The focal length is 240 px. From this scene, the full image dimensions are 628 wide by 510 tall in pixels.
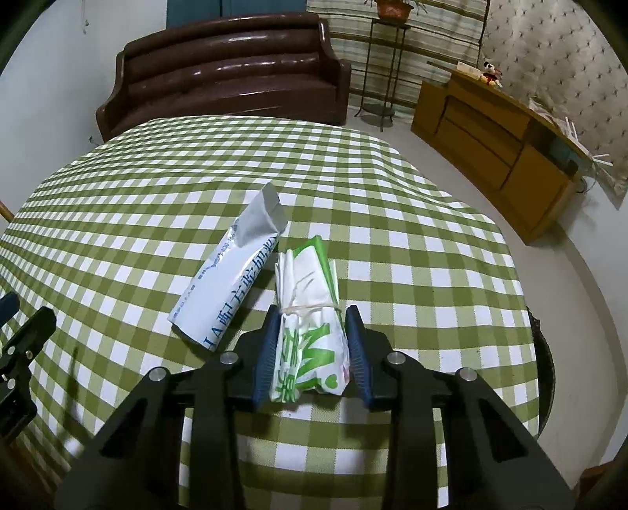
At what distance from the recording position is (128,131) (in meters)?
0.380

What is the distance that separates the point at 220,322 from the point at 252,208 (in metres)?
0.070

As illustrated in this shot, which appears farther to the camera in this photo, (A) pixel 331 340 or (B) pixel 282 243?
(B) pixel 282 243

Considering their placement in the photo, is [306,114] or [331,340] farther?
[306,114]

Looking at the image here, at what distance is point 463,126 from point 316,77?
1.217 meters

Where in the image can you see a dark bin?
(543, 353)

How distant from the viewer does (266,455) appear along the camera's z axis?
87mm

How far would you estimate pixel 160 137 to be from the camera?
1.103 feet

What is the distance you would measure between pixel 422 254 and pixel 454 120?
172.8 centimetres

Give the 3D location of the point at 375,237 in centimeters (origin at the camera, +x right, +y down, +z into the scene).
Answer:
(4.4, -1.1, 17.3)

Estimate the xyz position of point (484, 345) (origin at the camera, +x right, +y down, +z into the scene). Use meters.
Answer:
(0.108, 0.059, 0.118)

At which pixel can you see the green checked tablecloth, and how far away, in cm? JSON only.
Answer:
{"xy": [411, 274], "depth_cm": 15.4}

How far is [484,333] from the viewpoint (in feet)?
0.401

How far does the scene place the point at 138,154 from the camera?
28.8 centimetres

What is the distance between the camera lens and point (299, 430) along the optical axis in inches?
3.83

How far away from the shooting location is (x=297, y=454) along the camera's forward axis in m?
0.088

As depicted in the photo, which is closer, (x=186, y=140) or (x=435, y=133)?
(x=186, y=140)

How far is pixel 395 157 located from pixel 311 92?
1.521m

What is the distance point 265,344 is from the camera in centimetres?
8.7
